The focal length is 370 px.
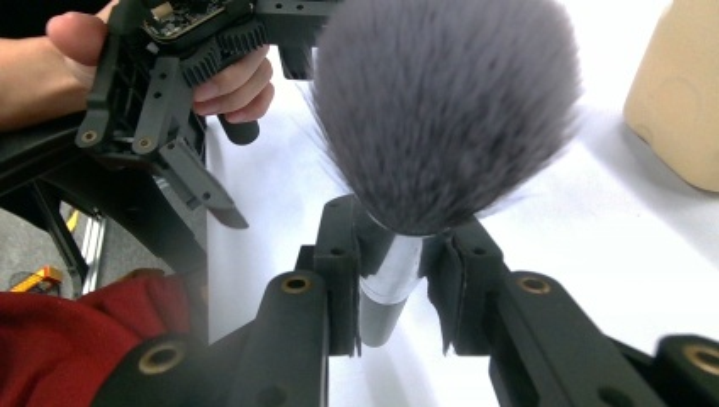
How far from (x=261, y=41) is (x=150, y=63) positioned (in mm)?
52

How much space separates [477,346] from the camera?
80 mm

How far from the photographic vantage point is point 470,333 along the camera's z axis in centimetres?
7.9

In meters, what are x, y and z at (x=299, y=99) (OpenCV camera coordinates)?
(-0.057, -0.099, 0.351)

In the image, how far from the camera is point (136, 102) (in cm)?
16.2

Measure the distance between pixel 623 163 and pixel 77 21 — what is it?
29.2 cm

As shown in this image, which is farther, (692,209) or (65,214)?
(65,214)

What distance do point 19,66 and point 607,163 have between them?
1.371 feet

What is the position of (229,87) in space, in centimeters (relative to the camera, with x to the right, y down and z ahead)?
(-6.9, -6.1, 19.5)

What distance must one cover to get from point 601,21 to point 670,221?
18.7 centimetres

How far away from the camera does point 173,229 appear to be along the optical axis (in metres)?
0.49

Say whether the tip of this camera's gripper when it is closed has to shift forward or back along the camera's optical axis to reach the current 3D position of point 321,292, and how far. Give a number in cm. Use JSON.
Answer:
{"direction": "back", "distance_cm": 4.4}

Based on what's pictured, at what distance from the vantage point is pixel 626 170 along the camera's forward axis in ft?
0.73

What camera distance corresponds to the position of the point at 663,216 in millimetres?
203

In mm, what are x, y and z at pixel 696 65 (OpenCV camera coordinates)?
(156, -64, 170)

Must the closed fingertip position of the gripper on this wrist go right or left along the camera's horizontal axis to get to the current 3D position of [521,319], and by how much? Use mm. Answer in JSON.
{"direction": "right", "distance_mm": 18}

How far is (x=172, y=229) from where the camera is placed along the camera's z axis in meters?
0.49

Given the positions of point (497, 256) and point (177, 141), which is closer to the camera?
point (497, 256)

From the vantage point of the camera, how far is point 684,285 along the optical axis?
18.3 cm

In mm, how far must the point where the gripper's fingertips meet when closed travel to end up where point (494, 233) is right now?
135

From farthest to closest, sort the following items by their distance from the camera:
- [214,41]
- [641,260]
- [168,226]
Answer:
1. [168,226]
2. [641,260]
3. [214,41]

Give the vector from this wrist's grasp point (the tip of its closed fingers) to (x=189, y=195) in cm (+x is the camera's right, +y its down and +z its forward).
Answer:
(-7.4, -0.9, 2.8)

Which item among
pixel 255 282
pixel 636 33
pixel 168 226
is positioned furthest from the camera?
pixel 168 226

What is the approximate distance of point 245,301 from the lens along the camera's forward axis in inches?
9.76

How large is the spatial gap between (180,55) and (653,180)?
0.26 m

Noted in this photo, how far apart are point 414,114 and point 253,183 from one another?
272 mm
